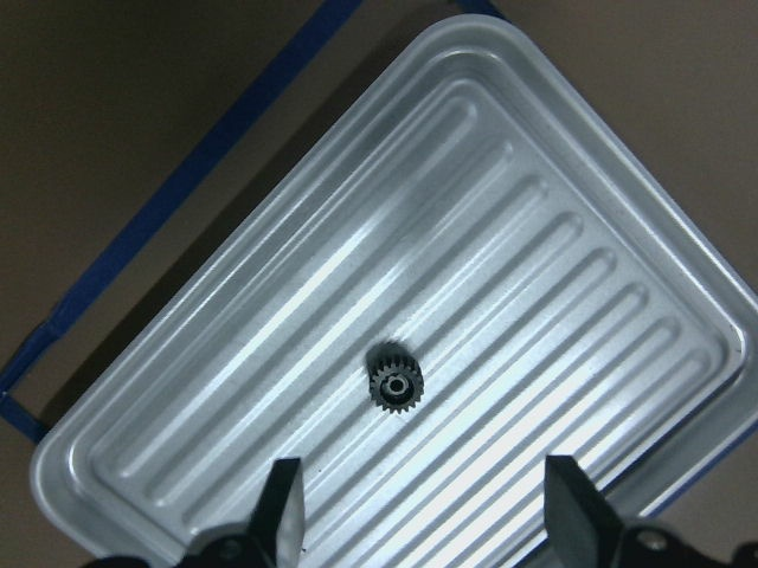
the silver ridged tray located at (556, 179) distance from fingertips	0.124 m.
the small dark bearing gear located at (393, 386) side-to-side offset from the jaws	Left 0.007 m.
vertical error from the gripper axis to the small dark bearing gear located at (393, 386), wrist view	Up 0.009 m.
